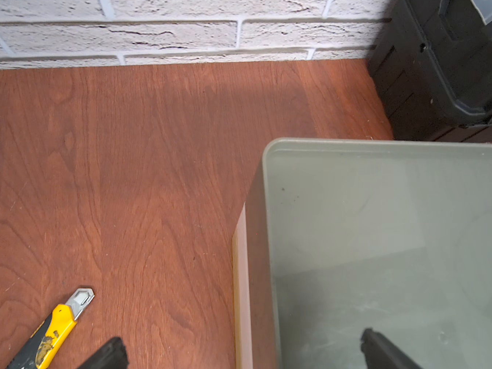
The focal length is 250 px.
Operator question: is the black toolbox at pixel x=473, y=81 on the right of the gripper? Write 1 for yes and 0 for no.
1

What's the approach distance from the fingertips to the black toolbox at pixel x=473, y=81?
258 millimeters more.

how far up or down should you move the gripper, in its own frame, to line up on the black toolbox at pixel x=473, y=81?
It's 77 millimeters up in the gripper's frame.

